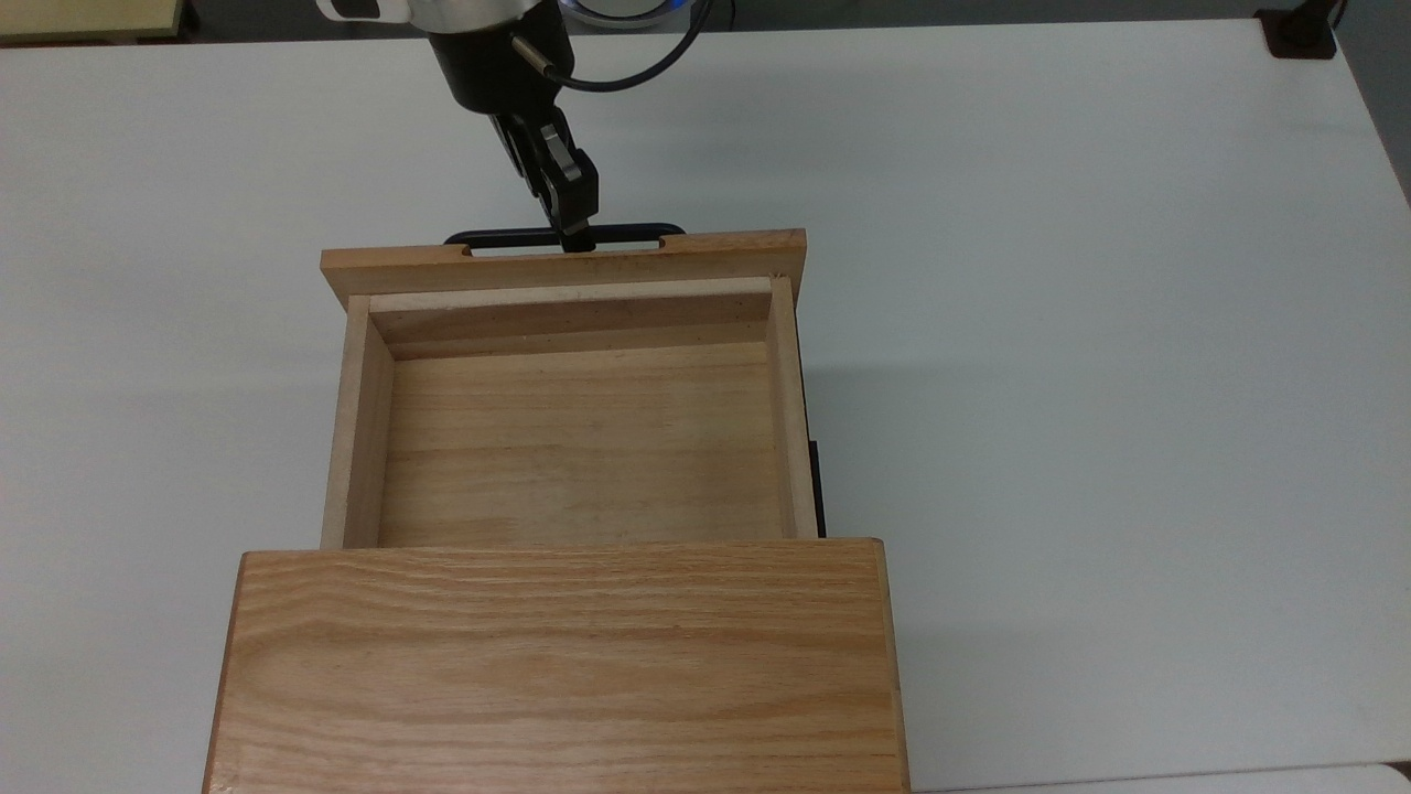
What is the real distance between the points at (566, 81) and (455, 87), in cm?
6.2
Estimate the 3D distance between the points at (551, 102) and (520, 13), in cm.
5.2
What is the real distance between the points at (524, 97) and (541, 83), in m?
0.013
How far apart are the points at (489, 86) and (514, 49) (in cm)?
2.4
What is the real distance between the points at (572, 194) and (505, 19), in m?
0.106
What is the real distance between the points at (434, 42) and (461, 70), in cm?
2.1
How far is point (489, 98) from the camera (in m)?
0.548
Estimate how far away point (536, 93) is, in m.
0.551
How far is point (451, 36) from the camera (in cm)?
53.9
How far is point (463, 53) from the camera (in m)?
0.528
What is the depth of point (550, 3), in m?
0.542
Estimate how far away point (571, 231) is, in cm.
64.5
